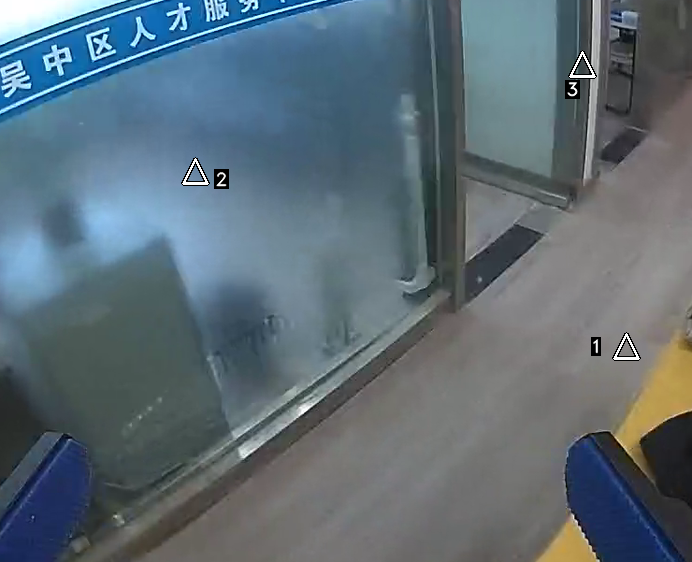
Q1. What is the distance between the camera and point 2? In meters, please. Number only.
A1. 1.14

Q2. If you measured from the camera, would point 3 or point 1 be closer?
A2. point 1

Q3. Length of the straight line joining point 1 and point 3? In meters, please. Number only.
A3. 1.15

